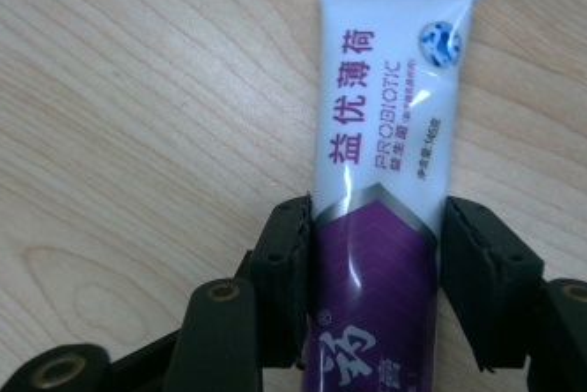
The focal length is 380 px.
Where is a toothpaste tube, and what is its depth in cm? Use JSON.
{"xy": [393, 32], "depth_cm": 8.8}
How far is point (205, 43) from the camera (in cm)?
12.0
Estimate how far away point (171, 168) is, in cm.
11.6
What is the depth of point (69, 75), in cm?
12.0
